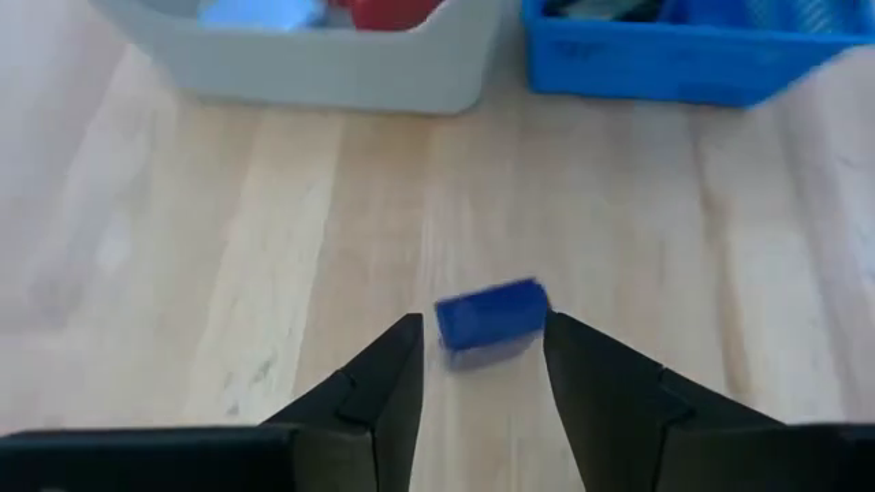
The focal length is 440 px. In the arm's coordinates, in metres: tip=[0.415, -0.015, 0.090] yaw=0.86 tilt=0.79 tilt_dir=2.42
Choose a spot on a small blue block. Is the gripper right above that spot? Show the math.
Small blue block: pixel (491, 317)
Spot straight below the gripper: (471, 357)
Offset right in the picture ≈ 0.006 m
Offset up in the picture ≈ 0.012 m
Picture right, in the arm's axes = (cos(yaw), sin(yaw)) = (cos(0.86), sin(0.86)) = (0.652, 0.758)
Picture up, in the arm's axes = (-sin(yaw), cos(yaw)) = (-0.758, 0.652)
Move = offset right × picture right + offset up × picture up = 0.006 × (0.652, 0.758) + 0.012 × (-0.758, 0.652) = (-0.005, 0.012) m
Goal = tip + move = (0.415, -0.015) + (-0.005, 0.012) = (0.410, -0.003) m
Length of the move = √((-0.005)² + 0.012²) = 0.013 m
Lined up (within 0.02 m)? 0.013 < 0.02, so yes
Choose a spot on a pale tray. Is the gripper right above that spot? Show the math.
Pale tray: pixel (315, 62)
Spot straight below the gripper: (471, 357)
Offset right in the picture ≈ -0.067 m
Offset up in the picture ≈ 0.135 m
Picture right, in the arm's axes = (cos(yaw), sin(yaw)) = (cos(0.86), sin(0.86)) = (0.652, 0.758)
Picture up, in the arm's axes = (-sin(yaw), cos(yaw)) = (-0.758, 0.652)
Move = offset right × picture right + offset up × picture up = -0.067 × (0.652, 0.758) + 0.135 × (-0.758, 0.652) = (-0.146, 0.037) m
Goal = tip + move = (0.415, -0.015) + (-0.146, 0.037) = (0.269, 0.022) m
Length of the move = √((-0.146)² + 0.037²) = 0.151 m
Lined up (within 0.02 m)? 0.151 ≥ 0.02, so no
